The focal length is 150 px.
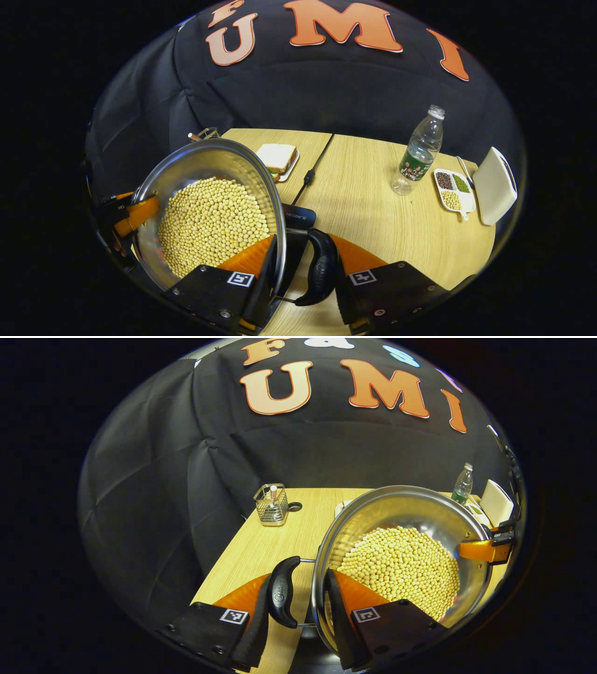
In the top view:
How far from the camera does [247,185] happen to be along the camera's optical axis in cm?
20.0

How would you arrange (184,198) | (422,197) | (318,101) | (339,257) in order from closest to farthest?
1. (339,257)
2. (184,198)
3. (422,197)
4. (318,101)

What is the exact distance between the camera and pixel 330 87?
16.77 inches

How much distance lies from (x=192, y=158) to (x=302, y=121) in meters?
0.472

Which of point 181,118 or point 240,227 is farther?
point 181,118

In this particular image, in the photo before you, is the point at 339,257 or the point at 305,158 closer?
the point at 339,257

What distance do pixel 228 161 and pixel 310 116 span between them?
0.442m

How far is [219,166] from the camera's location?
208mm

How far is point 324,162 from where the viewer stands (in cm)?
41.8

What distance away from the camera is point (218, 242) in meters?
0.152

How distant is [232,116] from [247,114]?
0.089 m

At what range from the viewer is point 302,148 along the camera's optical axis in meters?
0.474

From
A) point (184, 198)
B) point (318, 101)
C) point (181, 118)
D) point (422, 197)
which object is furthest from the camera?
point (181, 118)

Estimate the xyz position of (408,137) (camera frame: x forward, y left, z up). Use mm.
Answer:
(459, -421, 154)

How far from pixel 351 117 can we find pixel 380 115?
0.105 m

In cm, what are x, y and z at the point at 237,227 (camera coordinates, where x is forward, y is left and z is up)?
(16.6, 7.9, -8.1)

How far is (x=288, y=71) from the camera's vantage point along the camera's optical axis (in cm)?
41.3

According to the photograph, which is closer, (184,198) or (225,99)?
(184,198)

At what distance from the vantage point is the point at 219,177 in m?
0.219

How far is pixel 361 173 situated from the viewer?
1.221ft

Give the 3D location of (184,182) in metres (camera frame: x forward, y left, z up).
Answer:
(0.208, 0.203, -0.021)

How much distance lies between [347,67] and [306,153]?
350mm

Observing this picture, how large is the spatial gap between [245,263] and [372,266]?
8.6 cm
